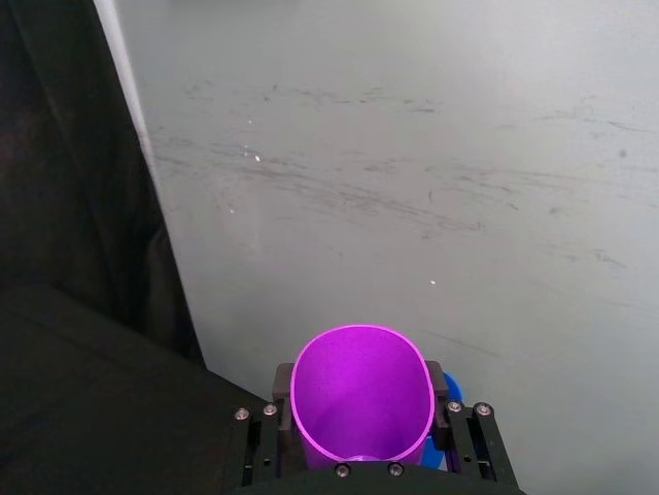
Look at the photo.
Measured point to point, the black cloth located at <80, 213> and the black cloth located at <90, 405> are 41.1cm apart.
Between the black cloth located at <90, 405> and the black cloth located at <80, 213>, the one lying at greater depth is the black cloth located at <80, 213>.
